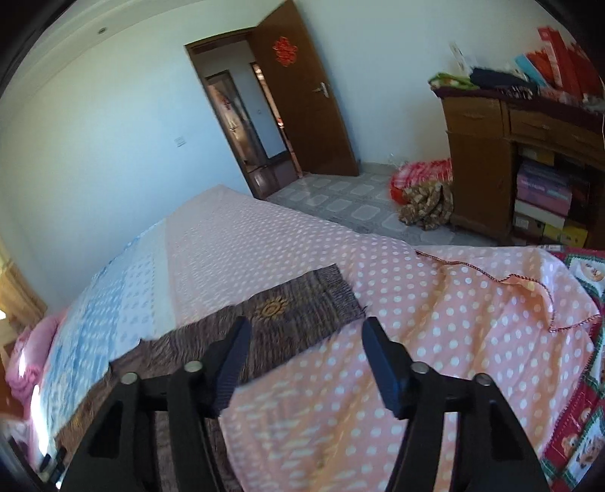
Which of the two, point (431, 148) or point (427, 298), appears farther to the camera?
point (431, 148)

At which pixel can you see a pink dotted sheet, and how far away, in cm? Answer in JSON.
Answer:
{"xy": [416, 326], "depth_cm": 24.4}

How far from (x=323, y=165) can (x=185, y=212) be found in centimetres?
184.3

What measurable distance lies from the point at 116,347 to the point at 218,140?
7.207ft

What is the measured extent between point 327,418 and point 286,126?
115.80 inches

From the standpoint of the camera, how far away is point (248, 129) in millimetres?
3527

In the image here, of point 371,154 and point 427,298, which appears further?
point 371,154

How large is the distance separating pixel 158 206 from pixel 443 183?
7.758ft

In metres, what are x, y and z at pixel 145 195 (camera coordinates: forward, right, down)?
(1.798, -1.547, -0.632)

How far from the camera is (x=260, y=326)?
1.080ft

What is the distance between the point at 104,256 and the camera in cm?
169.9

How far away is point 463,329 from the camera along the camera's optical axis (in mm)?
204

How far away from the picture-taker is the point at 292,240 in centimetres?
49.8

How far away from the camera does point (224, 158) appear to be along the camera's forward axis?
7.015ft

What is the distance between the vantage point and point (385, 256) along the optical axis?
0.363m

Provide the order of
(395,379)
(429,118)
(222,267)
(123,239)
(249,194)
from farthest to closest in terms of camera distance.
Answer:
(249,194) > (123,239) > (429,118) > (222,267) > (395,379)

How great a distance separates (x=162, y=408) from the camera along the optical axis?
58 millimetres

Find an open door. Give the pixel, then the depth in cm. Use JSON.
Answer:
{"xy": [306, 110], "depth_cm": 207.2}

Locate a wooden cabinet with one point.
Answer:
(522, 159)

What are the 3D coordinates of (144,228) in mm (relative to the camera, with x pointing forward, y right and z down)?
(1890, -1596, -318)
